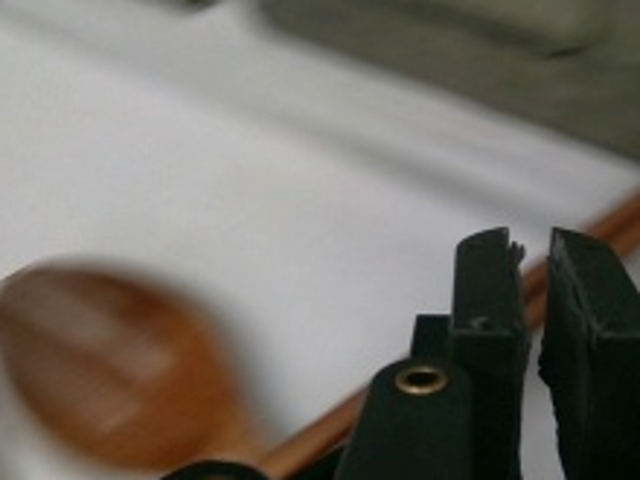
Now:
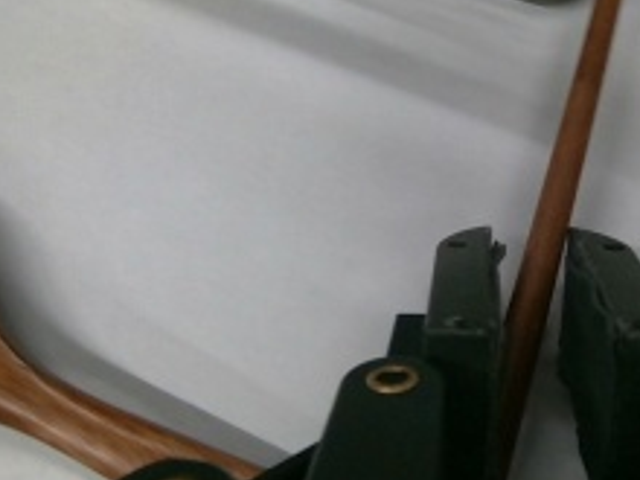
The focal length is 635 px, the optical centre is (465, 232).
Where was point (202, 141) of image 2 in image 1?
[403, 276]
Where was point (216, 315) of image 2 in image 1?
hidden
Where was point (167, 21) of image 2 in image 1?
[378, 184]
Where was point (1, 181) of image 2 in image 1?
[255, 300]
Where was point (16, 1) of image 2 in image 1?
[270, 166]
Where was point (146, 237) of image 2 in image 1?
[360, 349]
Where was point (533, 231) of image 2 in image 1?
out of view
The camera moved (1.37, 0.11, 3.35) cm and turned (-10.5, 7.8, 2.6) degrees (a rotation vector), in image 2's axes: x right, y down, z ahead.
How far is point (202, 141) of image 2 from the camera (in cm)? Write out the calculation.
Same point in image 1: (403, 276)
Lens distortion: small
Corrected for the turn = (403, 276) rotated by (10.5, -7.8, -2.6) degrees = (313, 164)
Disparity in x = 313 - 202 = 111 px
Pixels from centre = 313 - 465 = -152 px
Depth = (focal length * move right - pixels from centre * move ahead) / disparity = (635 * 1.37 - (-152) * 3.35) / 111 = (869.95 - (-509.2)) / 111 = 1379.15 / 111 = 12.4 cm
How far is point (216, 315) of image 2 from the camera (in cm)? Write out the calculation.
Same point in image 1: hidden, so can't triangulate
Estimated depth ~ 11.2 cm
